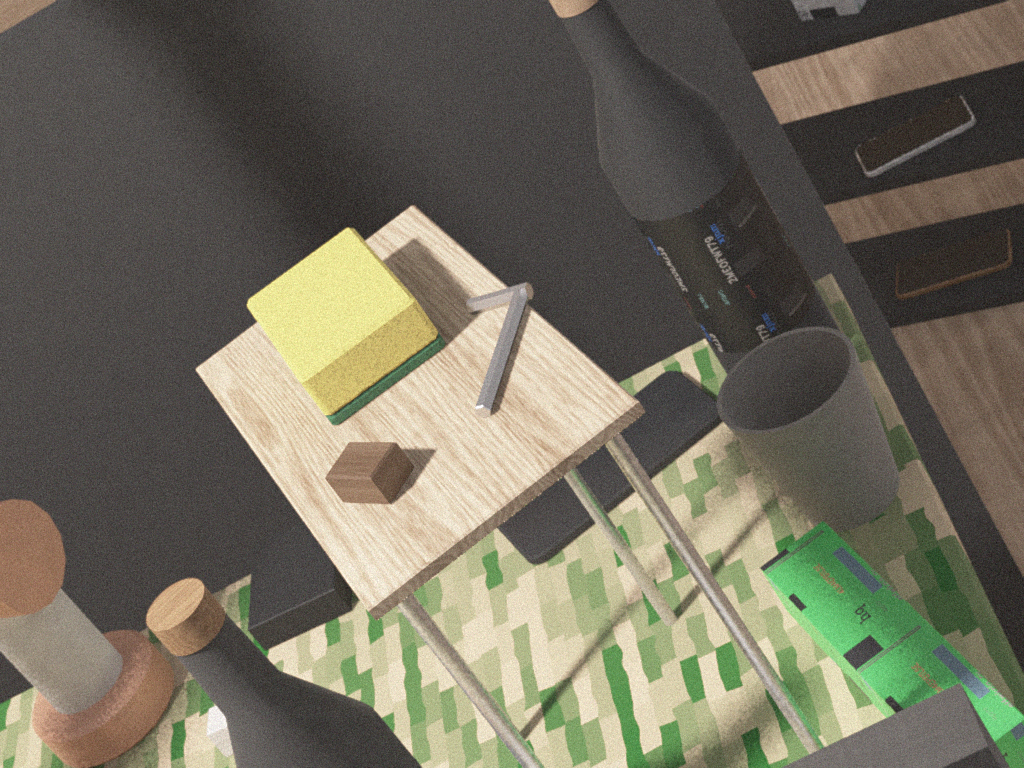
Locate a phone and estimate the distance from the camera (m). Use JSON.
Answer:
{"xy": [652, 444], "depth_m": 1.362}

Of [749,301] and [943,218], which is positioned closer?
[749,301]

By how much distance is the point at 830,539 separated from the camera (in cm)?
116.8

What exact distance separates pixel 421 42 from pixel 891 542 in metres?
0.635

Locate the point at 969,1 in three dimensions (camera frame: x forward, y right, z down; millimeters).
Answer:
(2371, 502, -420)

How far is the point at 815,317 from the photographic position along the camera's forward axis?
133.3 centimetres

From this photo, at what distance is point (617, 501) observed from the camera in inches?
52.96

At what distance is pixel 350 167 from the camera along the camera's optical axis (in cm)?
170.3

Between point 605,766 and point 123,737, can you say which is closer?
point 605,766

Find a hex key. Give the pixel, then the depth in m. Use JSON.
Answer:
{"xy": [504, 338], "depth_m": 0.958}

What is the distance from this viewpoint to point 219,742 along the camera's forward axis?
1350 millimetres

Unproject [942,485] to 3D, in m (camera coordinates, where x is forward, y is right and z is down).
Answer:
(1.948, 0.388, 0.092)

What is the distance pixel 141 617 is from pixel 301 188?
0.453m

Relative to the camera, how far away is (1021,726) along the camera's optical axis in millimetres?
1013

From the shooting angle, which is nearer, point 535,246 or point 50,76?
point 50,76

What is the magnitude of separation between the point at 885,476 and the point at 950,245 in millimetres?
1622

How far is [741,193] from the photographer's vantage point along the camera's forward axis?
4.185ft

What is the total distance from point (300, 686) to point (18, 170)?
806mm

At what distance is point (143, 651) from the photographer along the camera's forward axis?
56.21 inches
